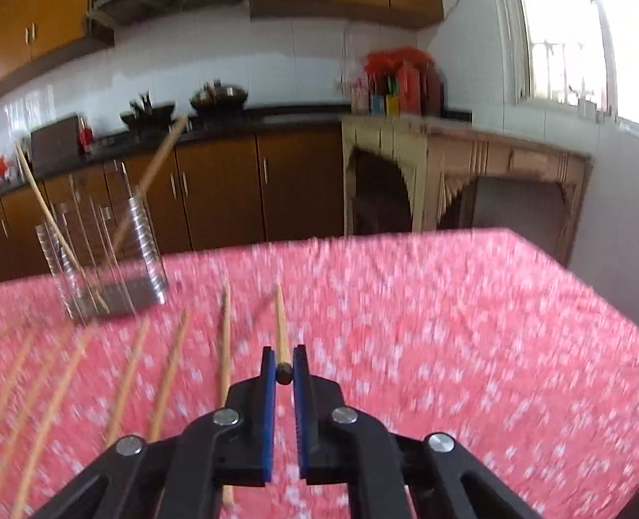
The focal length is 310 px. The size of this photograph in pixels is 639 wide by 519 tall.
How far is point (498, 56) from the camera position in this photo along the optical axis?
113.7cm

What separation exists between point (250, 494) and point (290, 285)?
25.8 centimetres

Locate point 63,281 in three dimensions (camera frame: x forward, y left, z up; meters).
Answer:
(0.285, 0.307, -0.022)

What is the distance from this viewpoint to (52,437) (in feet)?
0.52

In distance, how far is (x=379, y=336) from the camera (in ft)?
0.98

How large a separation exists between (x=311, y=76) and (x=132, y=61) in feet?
3.78

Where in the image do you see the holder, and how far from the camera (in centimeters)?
[107,263], 29.7 centimeters

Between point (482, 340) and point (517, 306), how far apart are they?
0.329 feet

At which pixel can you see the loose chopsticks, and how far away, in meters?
(168, 380), 0.236 meters

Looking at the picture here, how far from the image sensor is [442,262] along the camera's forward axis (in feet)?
1.45

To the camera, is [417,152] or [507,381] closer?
[507,381]

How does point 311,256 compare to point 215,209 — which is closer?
point 311,256

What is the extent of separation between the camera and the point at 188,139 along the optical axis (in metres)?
1.25

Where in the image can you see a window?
[591, 34]

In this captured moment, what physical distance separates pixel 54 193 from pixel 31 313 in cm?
131.1

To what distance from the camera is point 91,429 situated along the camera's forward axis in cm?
17.7

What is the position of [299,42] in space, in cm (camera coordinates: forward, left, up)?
(163.5, 8.6, 138.0)

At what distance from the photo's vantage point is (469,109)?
149.9 cm

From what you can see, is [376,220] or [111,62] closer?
[376,220]

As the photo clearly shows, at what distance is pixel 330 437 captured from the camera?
0.07 metres
